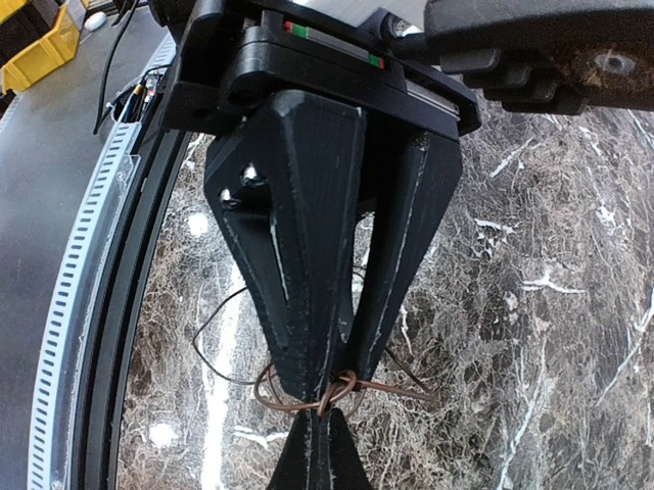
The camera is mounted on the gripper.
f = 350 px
> Distance of point (x=296, y=335) from the lens? Reply in plain English.
I'd say 89mm.
> Camera-to-point (x=448, y=133) range? Reply in plain English.
Around 94mm.
> Check whether the distance from the camera to point (x=299, y=63) exceeds 40mm.
yes
